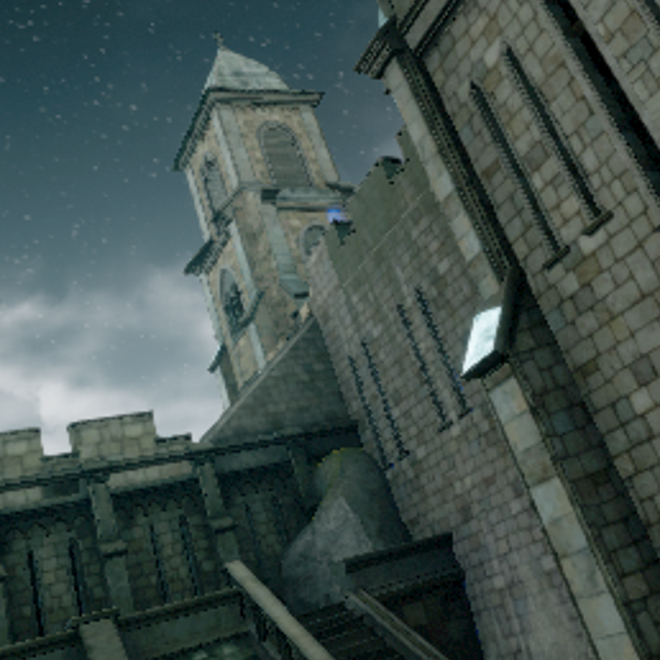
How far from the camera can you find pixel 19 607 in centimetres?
1920

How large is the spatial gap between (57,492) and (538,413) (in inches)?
519

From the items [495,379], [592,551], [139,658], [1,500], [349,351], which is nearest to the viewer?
[592,551]

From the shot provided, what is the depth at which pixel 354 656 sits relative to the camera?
17107mm

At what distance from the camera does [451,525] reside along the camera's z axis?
2113cm

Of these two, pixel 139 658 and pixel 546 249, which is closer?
pixel 546 249

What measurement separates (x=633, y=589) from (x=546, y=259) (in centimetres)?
486

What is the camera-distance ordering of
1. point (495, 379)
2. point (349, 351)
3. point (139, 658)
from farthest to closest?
point (349, 351), point (139, 658), point (495, 379)

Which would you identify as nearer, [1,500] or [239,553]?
[1,500]

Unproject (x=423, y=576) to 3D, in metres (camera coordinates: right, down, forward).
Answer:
(2.16, 5.81, 20.26)

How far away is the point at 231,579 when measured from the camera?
60.7 feet

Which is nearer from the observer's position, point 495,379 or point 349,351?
point 495,379

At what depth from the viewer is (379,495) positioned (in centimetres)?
2266

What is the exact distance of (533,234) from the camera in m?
13.2

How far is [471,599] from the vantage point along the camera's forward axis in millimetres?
20416

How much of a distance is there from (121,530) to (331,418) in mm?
7137

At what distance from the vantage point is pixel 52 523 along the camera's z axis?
66.5 feet

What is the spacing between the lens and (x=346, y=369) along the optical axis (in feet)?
82.9

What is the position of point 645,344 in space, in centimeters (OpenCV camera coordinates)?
(434, 15, 1165)

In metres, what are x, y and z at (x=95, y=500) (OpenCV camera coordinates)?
(-5.95, 4.22, 20.72)

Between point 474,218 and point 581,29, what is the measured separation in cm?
540

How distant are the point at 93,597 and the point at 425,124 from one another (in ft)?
44.9

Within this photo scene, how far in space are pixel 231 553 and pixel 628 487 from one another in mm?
11872
